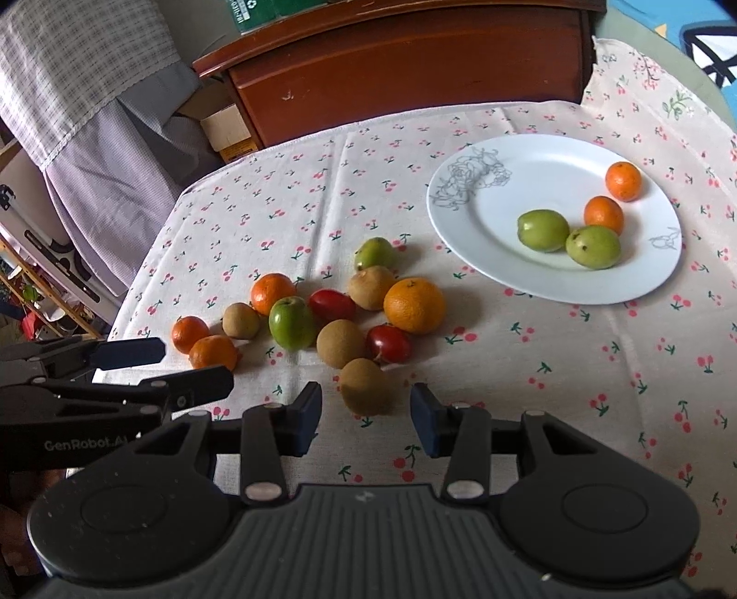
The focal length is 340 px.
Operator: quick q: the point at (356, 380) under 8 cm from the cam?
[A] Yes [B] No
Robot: [B]
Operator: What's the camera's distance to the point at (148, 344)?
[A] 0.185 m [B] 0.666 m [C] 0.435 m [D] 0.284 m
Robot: [A]
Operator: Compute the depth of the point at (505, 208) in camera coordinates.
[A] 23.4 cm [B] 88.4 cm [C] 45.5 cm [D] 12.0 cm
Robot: [A]
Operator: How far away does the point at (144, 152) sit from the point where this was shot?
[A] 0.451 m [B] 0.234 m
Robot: [A]
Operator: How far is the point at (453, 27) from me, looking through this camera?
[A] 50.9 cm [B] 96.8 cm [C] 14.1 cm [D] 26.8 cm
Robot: [D]
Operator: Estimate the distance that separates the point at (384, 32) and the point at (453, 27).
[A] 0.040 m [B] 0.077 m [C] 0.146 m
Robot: [B]
